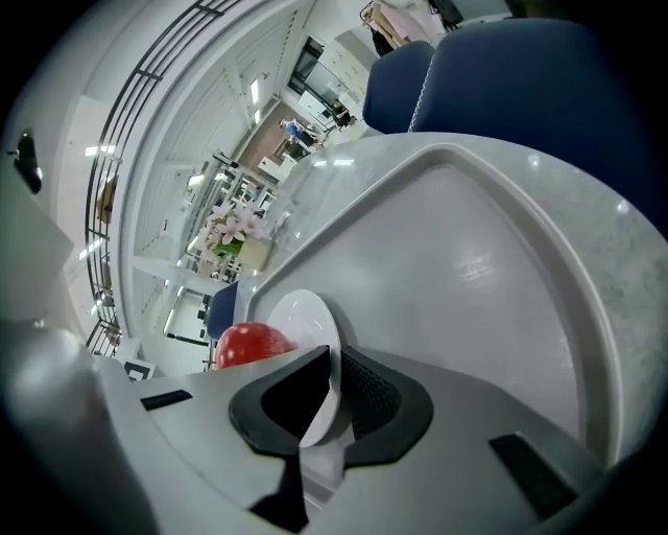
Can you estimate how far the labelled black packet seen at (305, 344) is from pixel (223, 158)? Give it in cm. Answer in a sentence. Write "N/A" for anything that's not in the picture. N/A
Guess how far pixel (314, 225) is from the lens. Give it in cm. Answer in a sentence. In this image, the depth of pixel (314, 225) is roughly 27.5 centimetres.
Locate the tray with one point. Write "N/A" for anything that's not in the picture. (470, 261)
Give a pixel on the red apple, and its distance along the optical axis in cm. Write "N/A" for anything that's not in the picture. (251, 343), 12.8 centimetres
